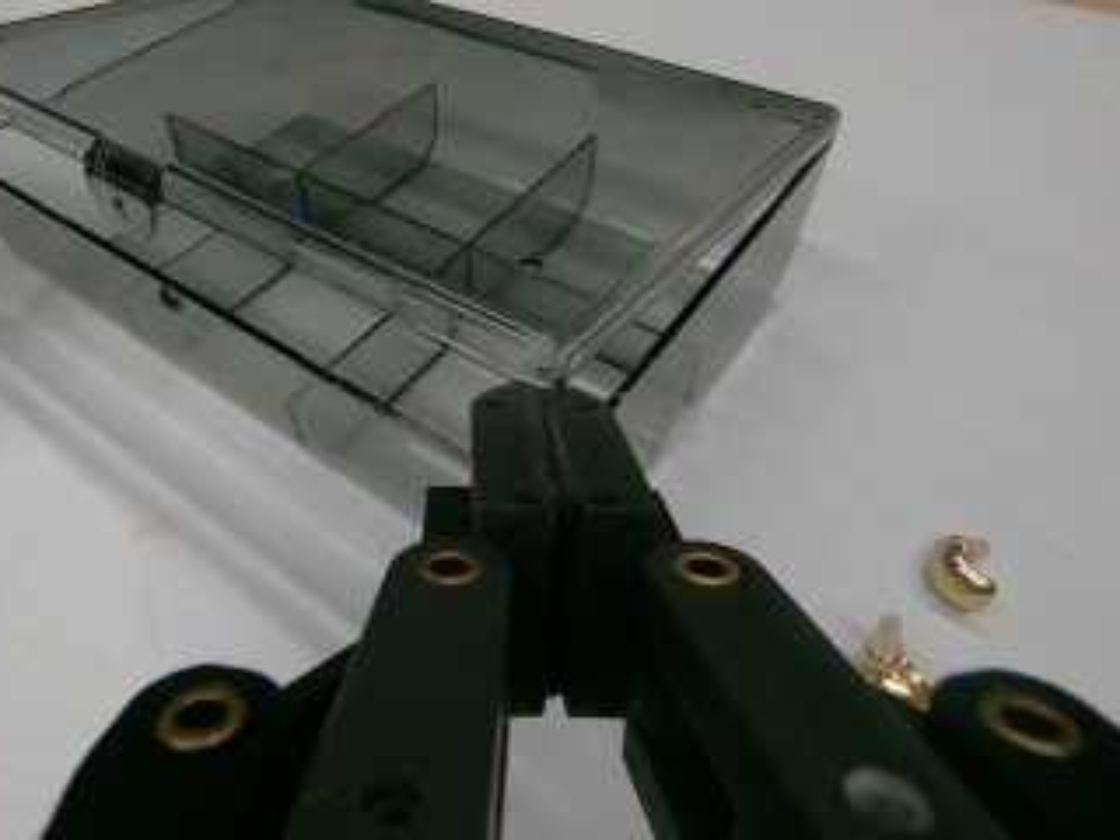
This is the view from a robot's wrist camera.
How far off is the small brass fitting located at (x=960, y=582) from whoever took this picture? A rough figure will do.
144 mm.
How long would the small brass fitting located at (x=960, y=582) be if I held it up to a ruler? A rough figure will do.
14 mm.
